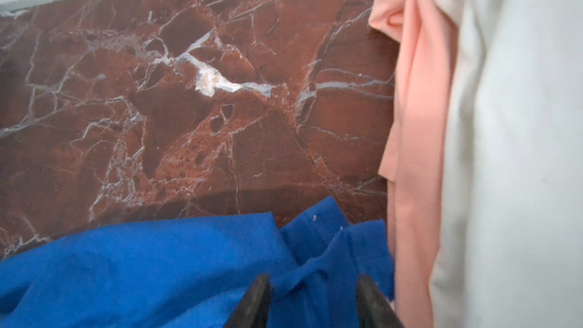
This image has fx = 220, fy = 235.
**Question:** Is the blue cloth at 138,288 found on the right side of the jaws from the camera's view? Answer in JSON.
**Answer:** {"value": false}

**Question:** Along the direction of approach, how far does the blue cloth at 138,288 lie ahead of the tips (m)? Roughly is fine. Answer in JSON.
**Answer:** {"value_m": 0.03}

